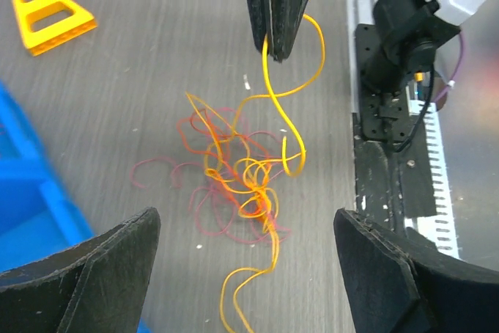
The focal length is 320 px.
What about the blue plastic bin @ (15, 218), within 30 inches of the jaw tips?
Yep
